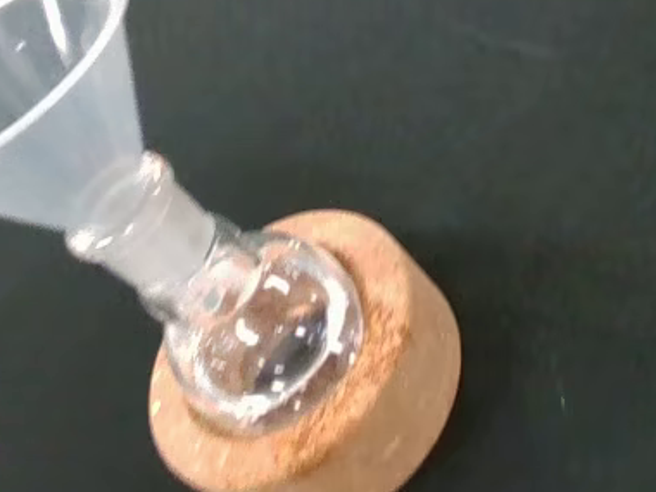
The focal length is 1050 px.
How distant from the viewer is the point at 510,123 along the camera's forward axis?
318mm

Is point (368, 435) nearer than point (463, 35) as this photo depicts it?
Yes

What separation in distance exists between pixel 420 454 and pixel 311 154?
0.14 meters

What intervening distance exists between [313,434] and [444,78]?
147 mm

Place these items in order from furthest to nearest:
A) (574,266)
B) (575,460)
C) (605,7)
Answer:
(605,7) → (574,266) → (575,460)

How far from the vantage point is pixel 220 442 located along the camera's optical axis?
260 mm

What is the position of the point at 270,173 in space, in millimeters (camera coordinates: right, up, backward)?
(-20, 25, -367)

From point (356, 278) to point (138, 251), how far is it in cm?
6.2

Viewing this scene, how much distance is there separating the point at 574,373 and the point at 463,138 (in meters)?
0.10

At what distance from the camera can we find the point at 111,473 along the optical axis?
322 millimetres

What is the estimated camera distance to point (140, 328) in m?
0.35

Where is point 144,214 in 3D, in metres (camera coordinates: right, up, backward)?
(-0.039, 0.007, -0.226)

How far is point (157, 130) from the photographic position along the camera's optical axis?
421 mm

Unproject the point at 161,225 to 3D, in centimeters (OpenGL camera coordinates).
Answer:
(-3.6, 0.5, -23.0)

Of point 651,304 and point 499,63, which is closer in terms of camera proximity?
point 651,304

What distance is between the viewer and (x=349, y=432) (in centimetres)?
24.4

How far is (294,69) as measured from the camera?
39.6 centimetres

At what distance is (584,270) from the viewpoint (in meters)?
0.27

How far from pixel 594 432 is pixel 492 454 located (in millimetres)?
26

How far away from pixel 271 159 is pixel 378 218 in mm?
62

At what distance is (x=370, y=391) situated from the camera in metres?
0.25

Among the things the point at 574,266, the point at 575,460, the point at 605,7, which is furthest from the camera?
the point at 605,7

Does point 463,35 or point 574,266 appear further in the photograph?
point 463,35
